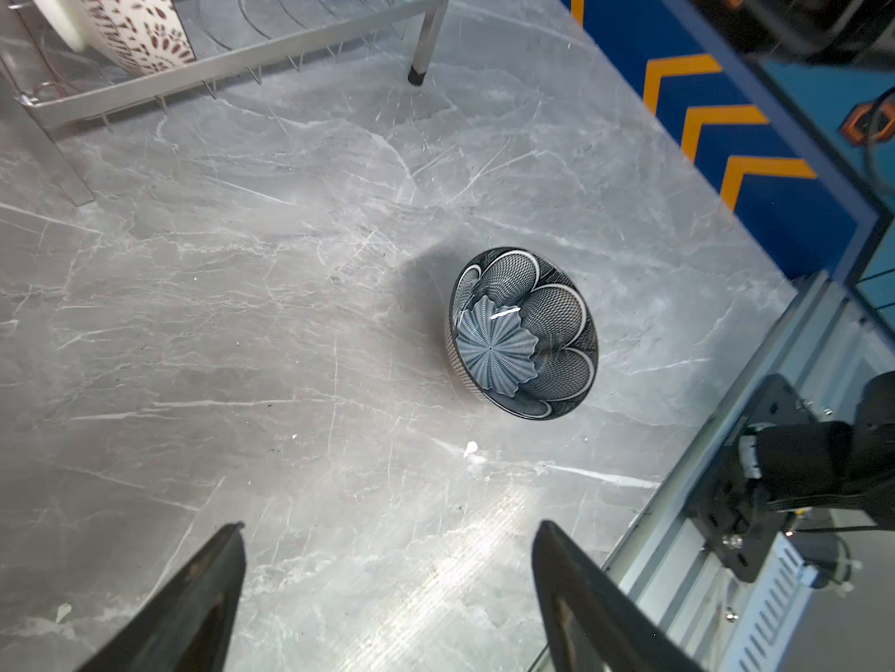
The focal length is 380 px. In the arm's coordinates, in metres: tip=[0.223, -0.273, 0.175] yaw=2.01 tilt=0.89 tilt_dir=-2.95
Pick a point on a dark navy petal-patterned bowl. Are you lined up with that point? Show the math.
Dark navy petal-patterned bowl: pixel (523, 332)
Going straight down, the gripper lands at: (318, 513)
Offset right in the picture: about 0.153 m
Offset up in the picture: about 0.124 m
Picture right, in the arm's axes = (cos(yaw), sin(yaw)) = (cos(2.01), sin(2.01)) = (-0.425, 0.905)
Picture up, in the arm's axes = (-sin(yaw), cos(yaw)) = (-0.905, -0.425)
Move = offset right * picture right + offset up * picture up = 0.153 * (-0.425, 0.905) + 0.124 * (-0.905, -0.425) = (-0.177, 0.086) m
Goal = tip + move = (0.223, -0.273) + (-0.177, 0.086) = (0.046, -0.187) m
Length of the move = sqrt((-0.177)^2 + 0.086^2) = 0.197 m
Lined up (within 0.02 m)? 0.197 >= 0.02, so no
